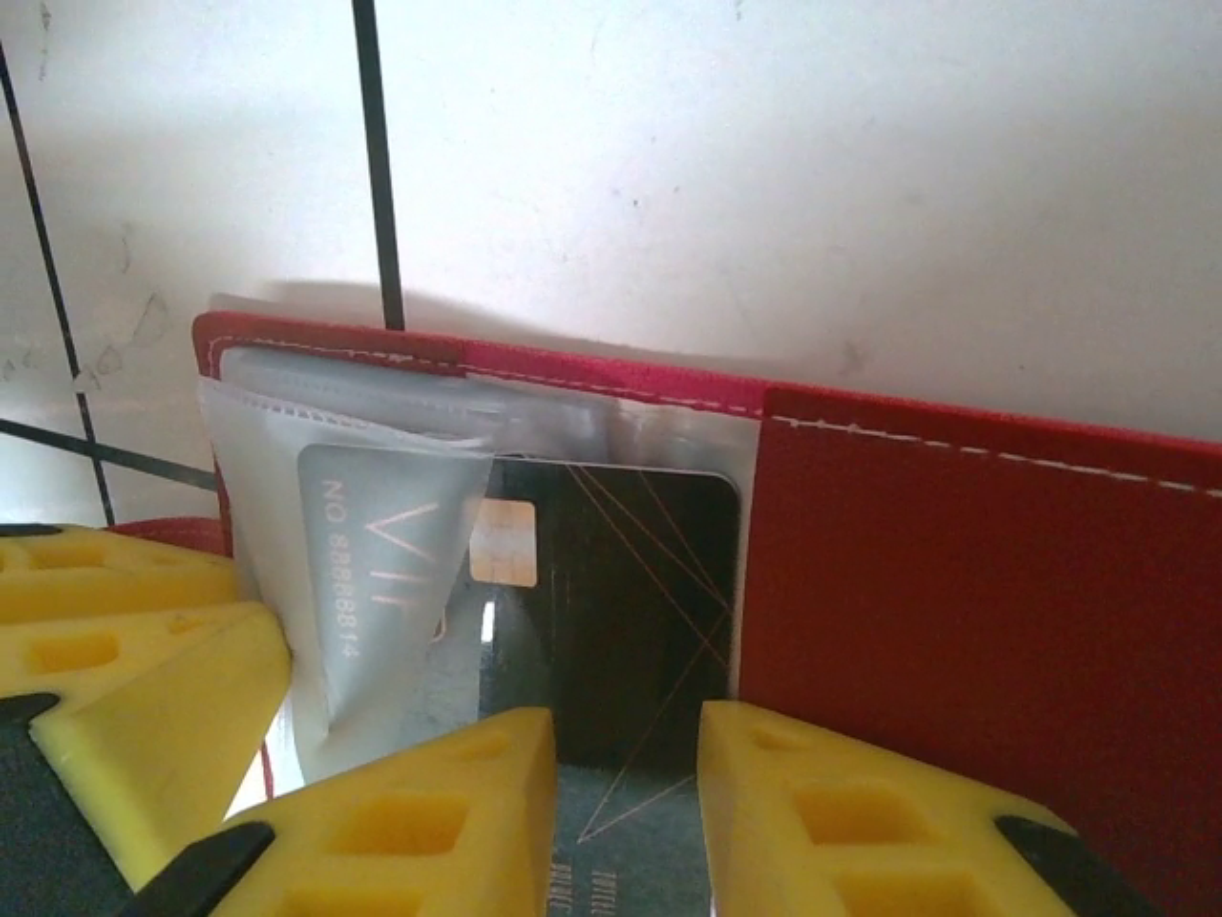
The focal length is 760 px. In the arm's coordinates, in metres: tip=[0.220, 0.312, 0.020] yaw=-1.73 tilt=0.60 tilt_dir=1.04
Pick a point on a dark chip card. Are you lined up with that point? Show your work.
Dark chip card: at (611, 595)
Going straight down, the gripper lands at: (638, 734)
Gap right in the picture ≈ -0.003 m
Gap up in the picture ≈ 0.019 m
Picture right, in the arm's axes = (cos(yaw), sin(yaw)) = (cos(-1.73), sin(-1.73)) = (-0.159, -0.987)
Picture up, in the arm's axes = (-sin(yaw), cos(yaw)) = (0.987, -0.159)
Move = gap right × picture right + gap up × picture up = -0.003 × (-0.159, -0.987) + 0.019 × (0.987, -0.159) = (0.019, 0.000) m
Goal = tip + move = (0.220, 0.312) + (0.019, 0.000) = (0.239, 0.312) m
Length of the move = √(0.019² + 0.000²) = 0.019 m
Lined up (within 0.02 m)? 0.019 < 0.02, so yes
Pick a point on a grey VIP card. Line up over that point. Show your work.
Grey VIP card: at (373, 554)
Going straight down, the gripper lands at: (638, 734)
Gap right in the picture ≈ -0.036 m
Gap up in the picture ≈ 0.021 m
Picture right, in the arm's axes = (cos(yaw), sin(yaw)) = (cos(-1.73), sin(-1.73)) = (-0.159, -0.987)
Picture up, in the arm's axes = (-sin(yaw), cos(yaw)) = (0.987, -0.159)
Move = gap right × picture right + gap up × picture up = -0.036 × (-0.159, -0.987) + 0.021 × (0.987, -0.159) = (0.026, 0.032) m
Goal = tip + move = (0.220, 0.312) + (0.026, 0.032) = (0.246, 0.344) m
Length of the move = √(0.026² + 0.032²) = 0.041 m
Already lined up (within 0.02 m)? 0.041 ≥ 0.02, so no
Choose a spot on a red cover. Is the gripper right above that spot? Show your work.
Red cover: at (955, 610)
Going straight down, the gripper lands at: (638, 734)
Gap right in the picture ≈ 0.035 m
Gap up in the picture ≈ 0.025 m
Picture right, in the arm's axes = (cos(yaw), sin(yaw)) = (cos(-1.73), sin(-1.73)) = (-0.159, -0.987)
Picture up, in the arm's axes = (-sin(yaw), cos(yaw)) = (0.987, -0.159)
Move = gap right × picture right + gap up × picture up = 0.035 × (-0.159, -0.987) + 0.025 × (0.987, -0.159) = (0.019, -0.039) m
Goal = tip + move = (0.220, 0.312) + (0.019, -0.039) = (0.239, 0.273) m
Length of the move = √(0.019² + (-0.039)²) = 0.043 m
Lined up (within 0.02 m)? 0.043 ≥ 0.02, so no
